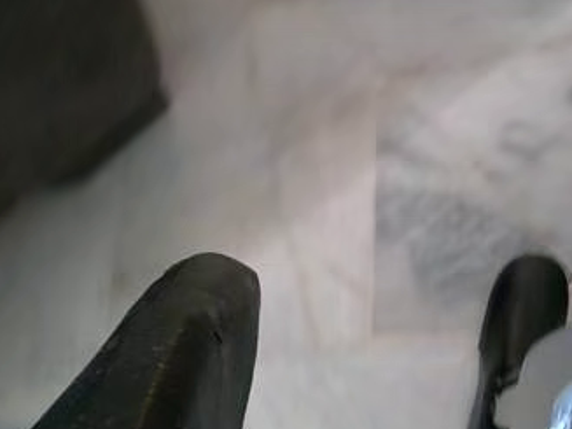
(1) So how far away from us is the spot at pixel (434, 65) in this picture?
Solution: around 0.668 m
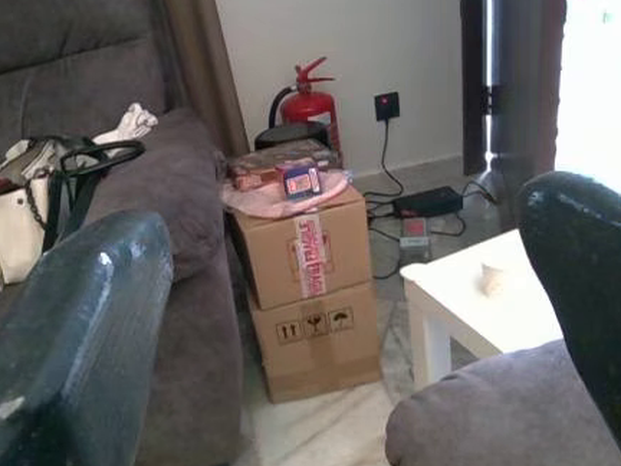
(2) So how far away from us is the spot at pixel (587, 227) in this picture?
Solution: around 0.083 m
